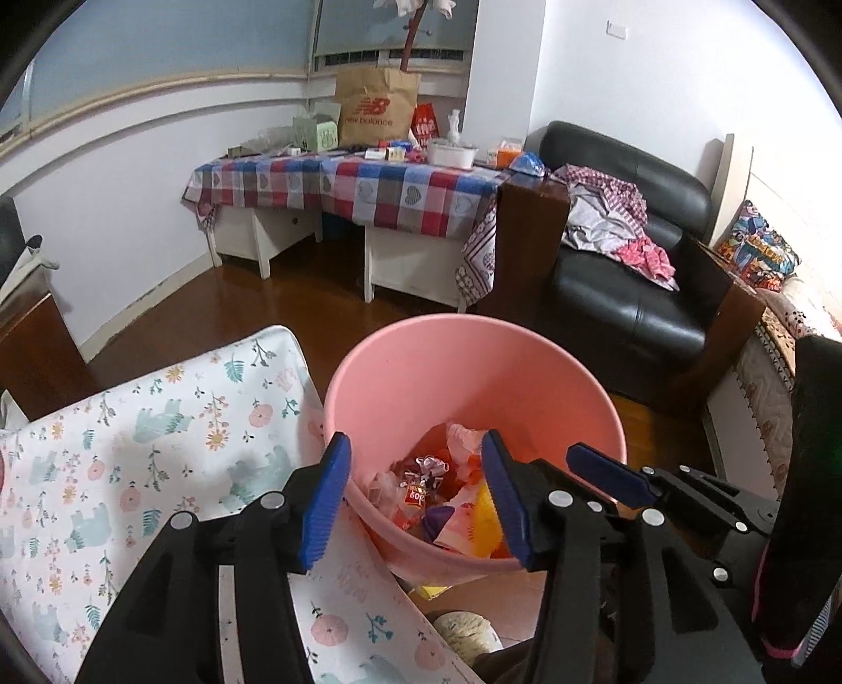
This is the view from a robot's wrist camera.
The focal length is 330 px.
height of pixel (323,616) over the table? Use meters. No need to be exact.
approximately 0.00 meters
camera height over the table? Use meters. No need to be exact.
approximately 0.21 meters
